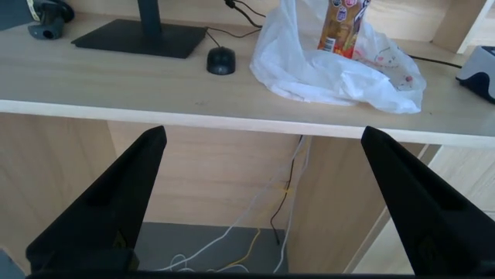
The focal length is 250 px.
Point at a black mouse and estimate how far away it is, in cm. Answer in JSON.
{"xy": [220, 65], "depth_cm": 42.5}
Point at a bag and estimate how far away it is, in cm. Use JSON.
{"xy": [306, 74], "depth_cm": 36.0}
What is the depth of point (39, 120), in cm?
59.5
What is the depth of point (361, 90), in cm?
32.2
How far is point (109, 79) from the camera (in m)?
0.382
